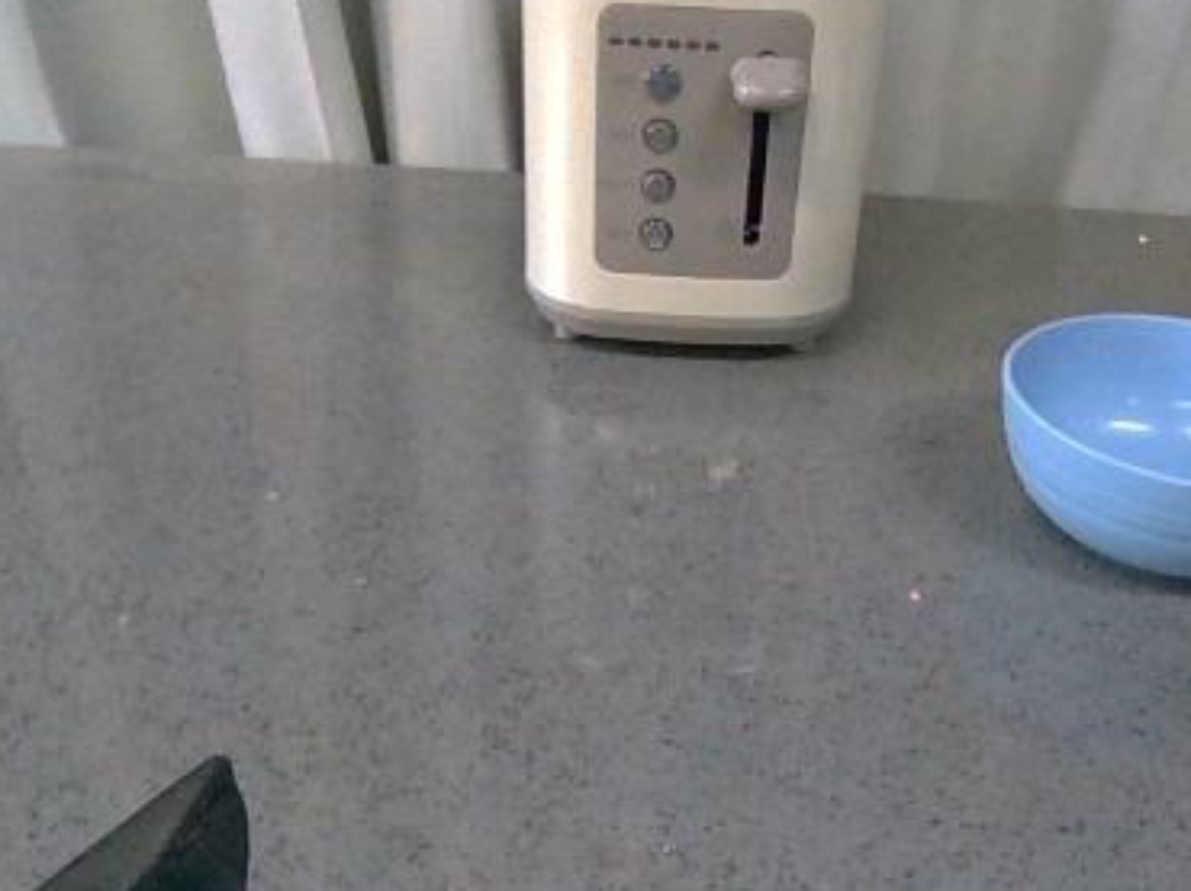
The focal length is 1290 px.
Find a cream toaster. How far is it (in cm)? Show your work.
Pixel: (703, 1)
Opposite edges: (526, 95), (870, 109)
Span in the image = √((870 - 526)² + (109 - 95)²) = 344 px
Real span ≈ 14.2 cm
Distance from the camera = focal length × real span / span in the image = 1290 × 14.2 / 344 = 53.2 cm
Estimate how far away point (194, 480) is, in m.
0.486
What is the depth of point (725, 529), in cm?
46.8
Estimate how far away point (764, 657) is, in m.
0.405
